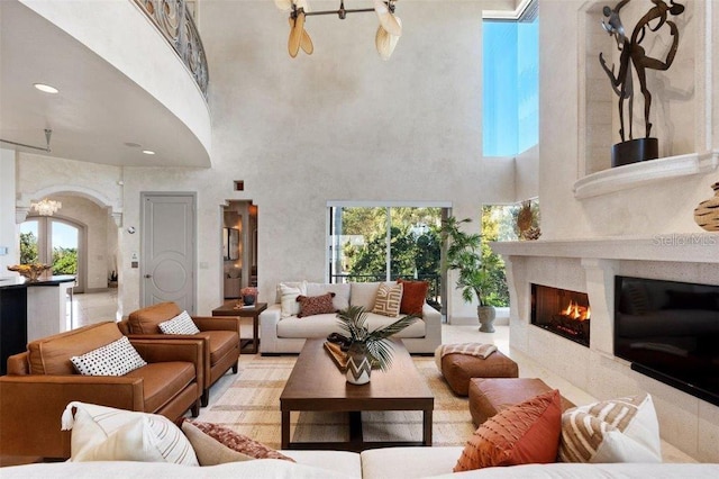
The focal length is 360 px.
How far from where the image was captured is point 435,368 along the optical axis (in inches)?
161

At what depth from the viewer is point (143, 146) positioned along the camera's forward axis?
5141 mm

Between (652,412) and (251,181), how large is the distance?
19.9 feet

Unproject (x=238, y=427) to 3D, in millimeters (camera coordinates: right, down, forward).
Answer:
(-928, 1445, 2750)

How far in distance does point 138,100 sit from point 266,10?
12.7 ft

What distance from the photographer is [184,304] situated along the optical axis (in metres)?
6.42

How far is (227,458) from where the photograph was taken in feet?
3.63

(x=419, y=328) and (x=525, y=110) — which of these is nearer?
(x=419, y=328)

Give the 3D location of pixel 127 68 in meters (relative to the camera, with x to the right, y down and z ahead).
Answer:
(-1.95, -1.44, 3.01)

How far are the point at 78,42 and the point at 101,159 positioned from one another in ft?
13.3

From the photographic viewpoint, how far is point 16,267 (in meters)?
4.28

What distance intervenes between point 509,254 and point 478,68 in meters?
3.69

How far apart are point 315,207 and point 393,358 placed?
3739 mm

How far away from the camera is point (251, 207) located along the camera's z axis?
8750 millimetres

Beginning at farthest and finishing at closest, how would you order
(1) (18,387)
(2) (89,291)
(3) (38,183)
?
(2) (89,291) > (3) (38,183) > (1) (18,387)

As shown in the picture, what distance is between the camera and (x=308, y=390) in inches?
97.4

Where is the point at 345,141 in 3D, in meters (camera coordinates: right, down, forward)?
(-0.25, -1.74, 6.35)

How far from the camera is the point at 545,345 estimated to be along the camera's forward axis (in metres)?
4.12

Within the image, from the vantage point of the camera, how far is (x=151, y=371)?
105 inches

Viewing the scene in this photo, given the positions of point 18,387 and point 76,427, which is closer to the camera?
point 76,427

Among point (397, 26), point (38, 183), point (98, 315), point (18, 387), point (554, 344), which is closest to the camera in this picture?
point (18, 387)

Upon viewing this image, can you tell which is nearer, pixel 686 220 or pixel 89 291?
pixel 686 220

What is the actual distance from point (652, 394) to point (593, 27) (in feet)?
11.3
